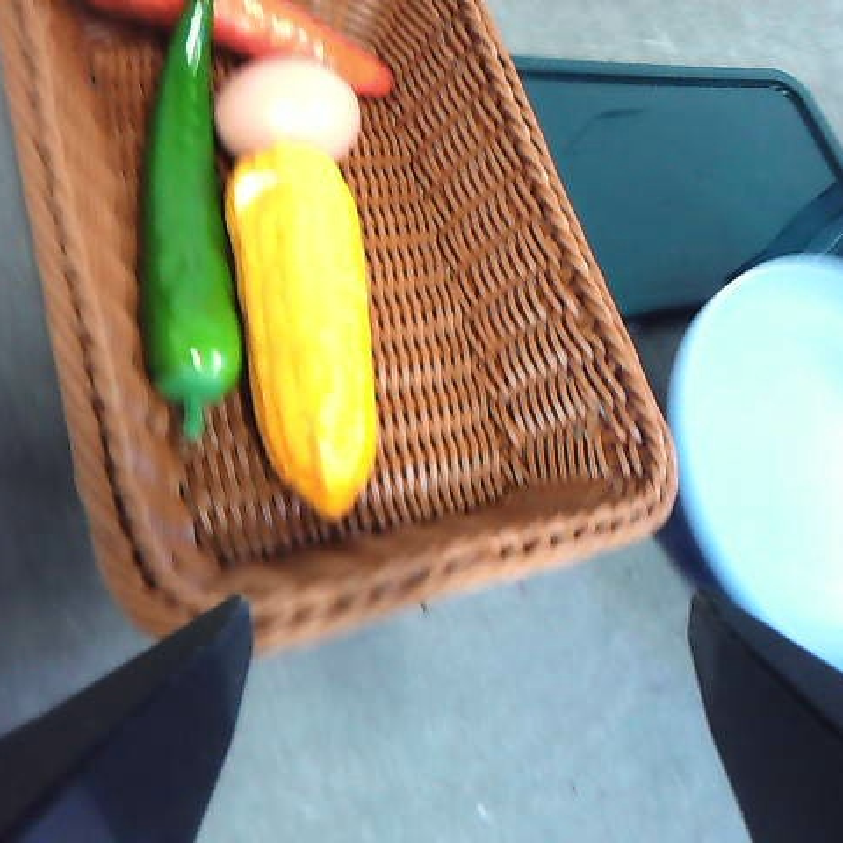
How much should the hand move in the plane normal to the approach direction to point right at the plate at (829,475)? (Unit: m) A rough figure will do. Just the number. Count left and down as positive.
[-0.18, 0.10]

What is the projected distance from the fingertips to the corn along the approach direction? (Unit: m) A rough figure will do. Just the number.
0.16

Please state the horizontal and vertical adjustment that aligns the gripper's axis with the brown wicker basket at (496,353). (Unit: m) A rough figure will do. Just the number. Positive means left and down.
[-0.01, 0.02]

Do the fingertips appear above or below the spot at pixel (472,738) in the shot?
above

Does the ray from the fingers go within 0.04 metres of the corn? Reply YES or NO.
NO

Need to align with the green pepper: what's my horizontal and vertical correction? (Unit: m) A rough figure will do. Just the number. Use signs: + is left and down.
[0.10, -0.04]

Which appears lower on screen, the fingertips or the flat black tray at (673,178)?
the fingertips

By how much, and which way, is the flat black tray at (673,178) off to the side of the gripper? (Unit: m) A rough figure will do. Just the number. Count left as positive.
-0.12

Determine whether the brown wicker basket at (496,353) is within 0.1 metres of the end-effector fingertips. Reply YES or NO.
NO

